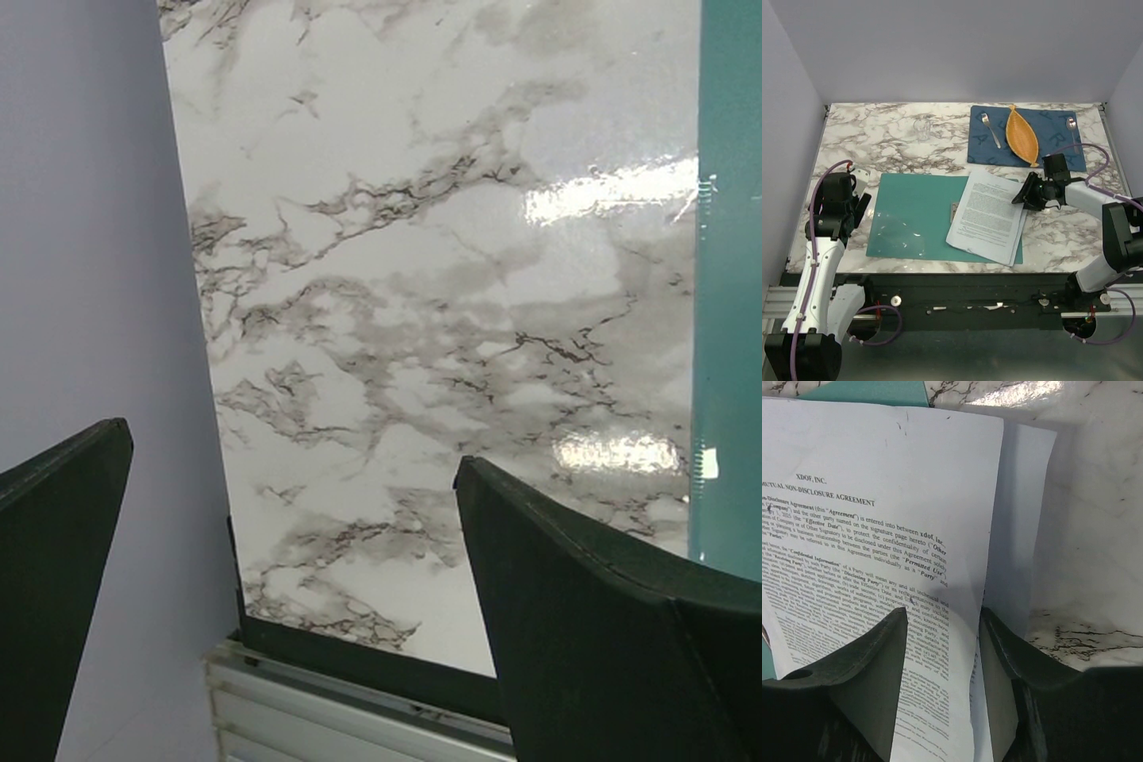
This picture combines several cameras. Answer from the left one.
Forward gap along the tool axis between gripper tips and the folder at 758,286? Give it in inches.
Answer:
3.0
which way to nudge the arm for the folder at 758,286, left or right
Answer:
right
